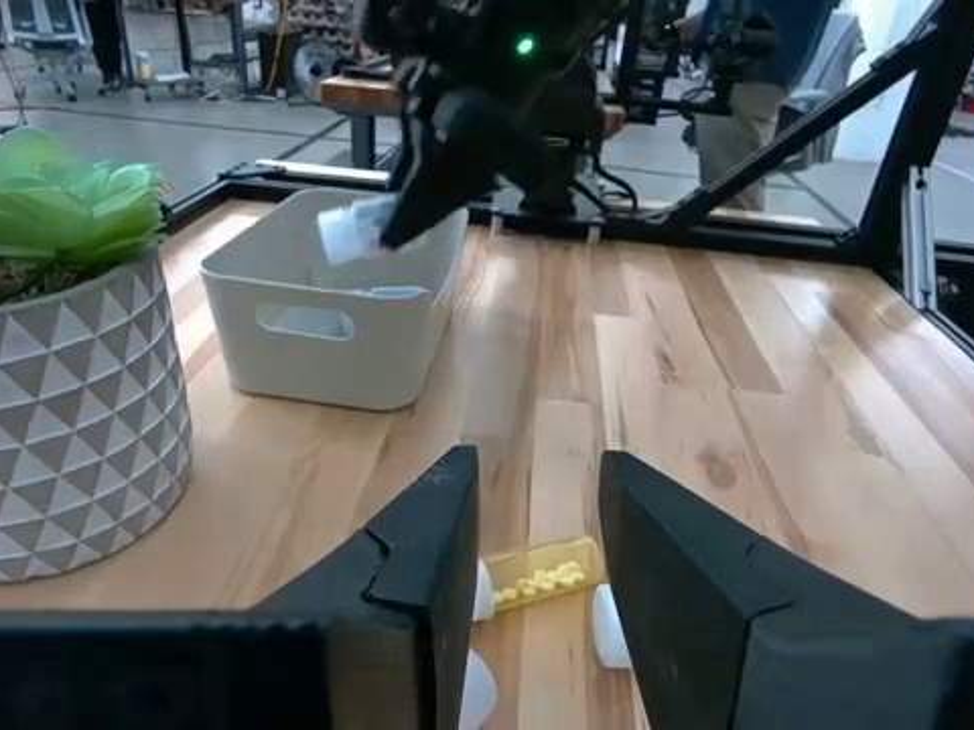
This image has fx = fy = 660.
What distance along the pointing axis separates the jaws from the basket at 327,327?
[a] 0.581 metres
[b] 0.282 metres
[b] 0.282 metres
Give me the side offset to the basket at 327,327, measured from the fingertips.
[a] 0.107 metres right
[b] 0.107 metres left
[b] 0.107 metres left
